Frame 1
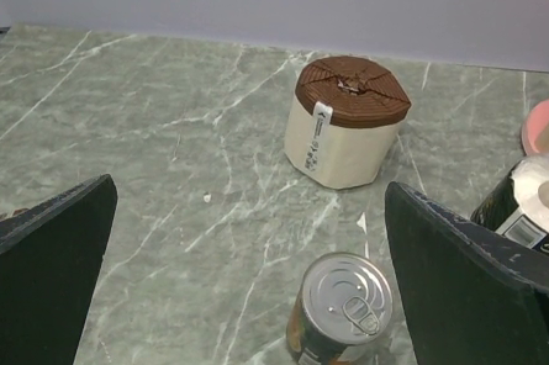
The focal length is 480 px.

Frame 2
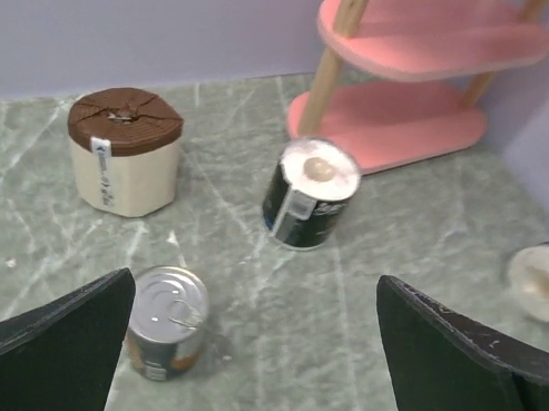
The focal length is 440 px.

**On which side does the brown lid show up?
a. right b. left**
b.

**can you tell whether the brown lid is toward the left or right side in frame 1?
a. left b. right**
b.

